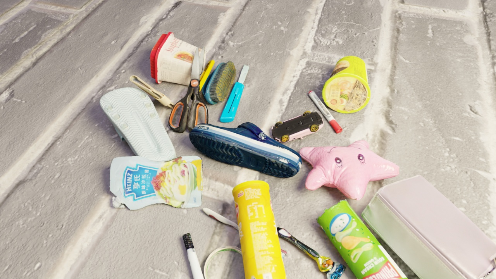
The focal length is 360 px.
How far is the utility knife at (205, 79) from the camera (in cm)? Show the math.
Edge pixels: (212, 59), (200, 95)
Actual span parallel to the image plane ≈ 9.9 cm
Span in the image = √((212 - 200)² + (95 - 59)²) = 38 px
Depth = focal length × actual span / span in the image = 360 × 9.9 / 38 = 93.8 cm
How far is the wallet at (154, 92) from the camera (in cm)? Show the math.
Edge pixels: (130, 76), (173, 107)
Actual span parallel to the image plane ≈ 12.8 cm
Span in the image = √((173 - 130)² + (107 - 76)²) = 53 px
Depth = focal length × actual span / span in the image = 360 × 12.8 / 53 = 86.9 cm
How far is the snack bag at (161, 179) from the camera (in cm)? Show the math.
Edge pixels: (109, 182), (202, 182)
Actual span parallel to the image plane ≈ 19.1 cm
Span in the image = 202 - 109 = 93 px
Depth = focal length × actual span / span in the image = 360 × 19.1 / 93 = 73.9 cm
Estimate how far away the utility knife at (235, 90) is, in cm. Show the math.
Edge pixels: (248, 65), (225, 122)
Actual span parallel to the image plane ≈ 16.1 cm
Span in the image = √((248 - 225)² + (122 - 65)²) = 61 px
Depth = focal length × actual span / span in the image = 360 × 16.1 / 61 = 95.0 cm
